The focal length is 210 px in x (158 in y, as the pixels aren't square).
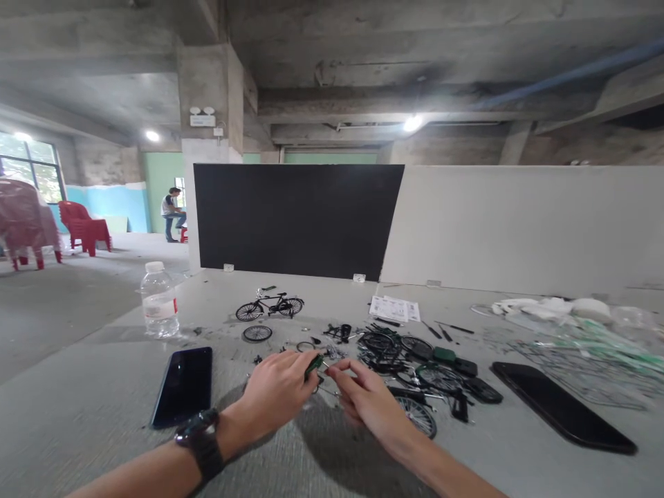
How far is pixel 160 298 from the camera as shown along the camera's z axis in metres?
0.414

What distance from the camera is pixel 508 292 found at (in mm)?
1101

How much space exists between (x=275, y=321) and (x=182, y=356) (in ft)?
0.828

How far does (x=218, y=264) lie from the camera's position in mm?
886

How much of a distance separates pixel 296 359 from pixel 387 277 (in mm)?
736

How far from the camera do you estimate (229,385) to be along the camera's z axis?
33.9 centimetres

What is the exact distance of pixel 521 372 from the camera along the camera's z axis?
1.768 ft

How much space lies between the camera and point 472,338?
64.8 cm

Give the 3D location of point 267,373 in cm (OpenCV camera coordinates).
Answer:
(-9.0, 22.6, 28.8)

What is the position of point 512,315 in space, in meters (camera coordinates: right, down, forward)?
(0.535, 0.272, 0.826)

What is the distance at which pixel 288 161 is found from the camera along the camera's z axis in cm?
502.3

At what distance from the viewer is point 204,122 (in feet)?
5.418

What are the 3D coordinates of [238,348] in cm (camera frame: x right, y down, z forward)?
(-19.6, 27.7, 42.3)

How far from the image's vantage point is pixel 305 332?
0.526 m
